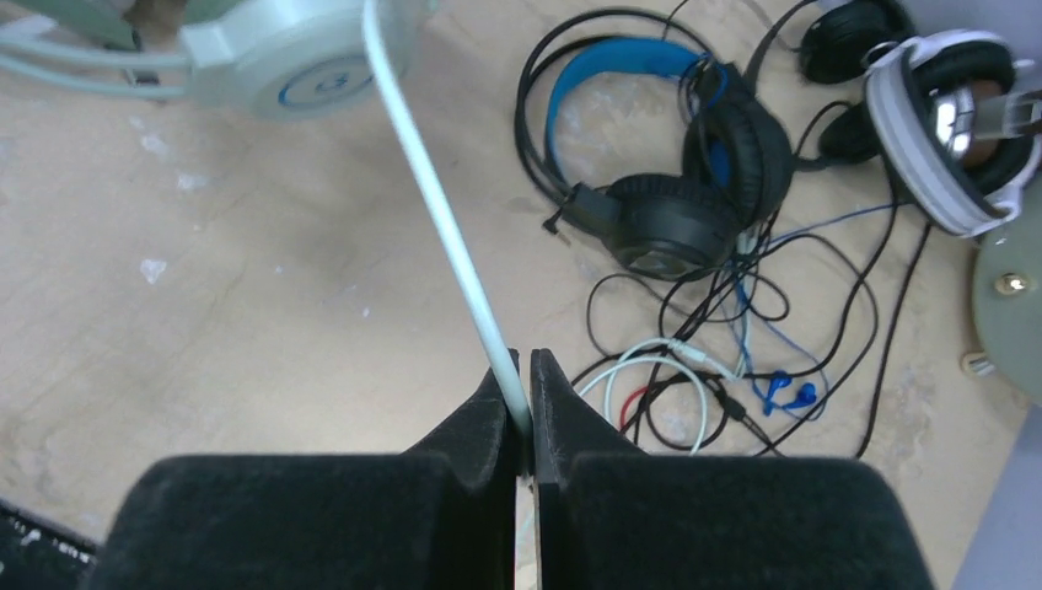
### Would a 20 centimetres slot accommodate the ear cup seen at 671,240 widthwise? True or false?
True.

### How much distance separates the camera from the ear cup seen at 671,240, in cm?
37.1

